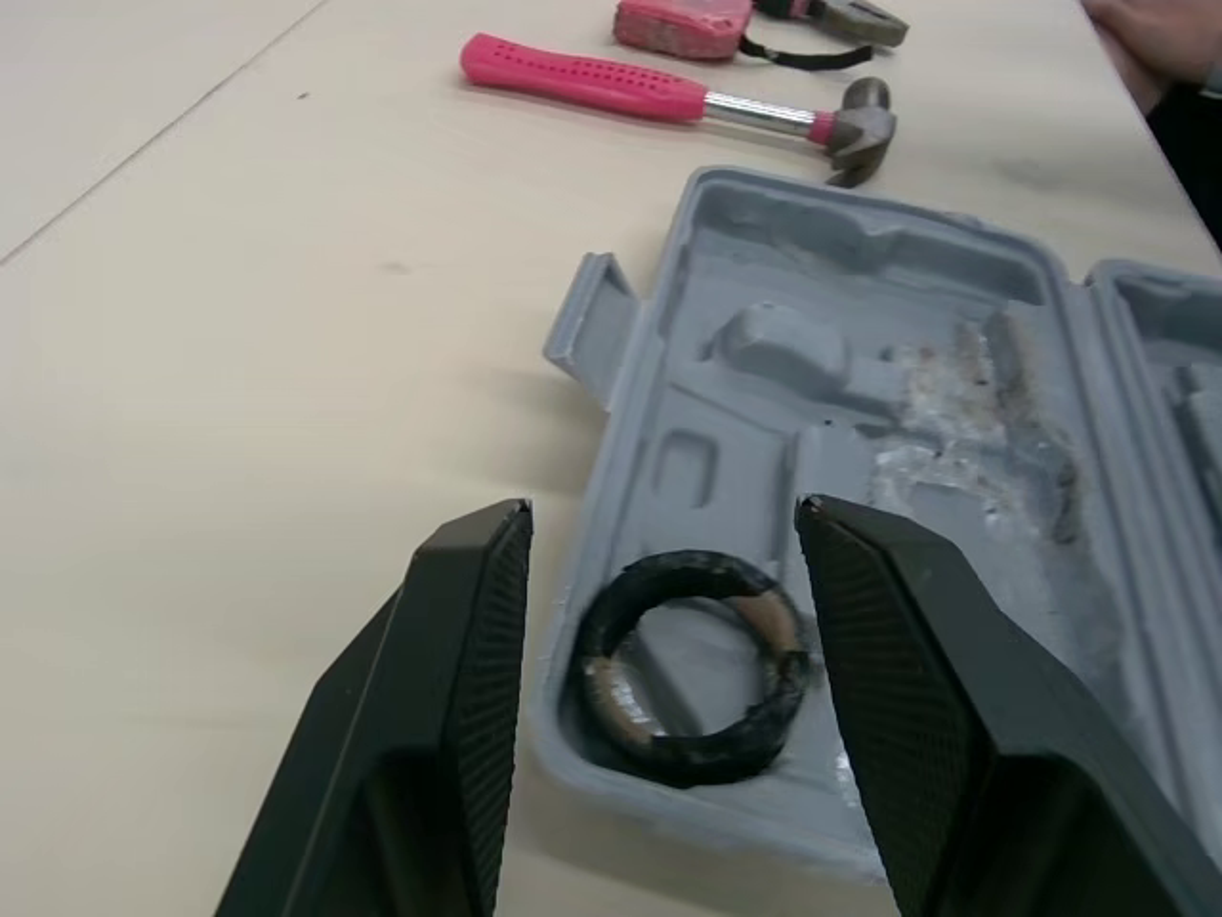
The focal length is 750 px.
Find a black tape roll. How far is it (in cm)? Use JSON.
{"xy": [728, 755], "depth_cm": 13.0}
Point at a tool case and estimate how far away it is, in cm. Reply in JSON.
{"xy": [888, 354], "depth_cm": 21.2}
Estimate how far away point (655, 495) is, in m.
0.167
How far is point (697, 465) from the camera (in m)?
0.175
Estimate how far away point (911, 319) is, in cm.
22.2
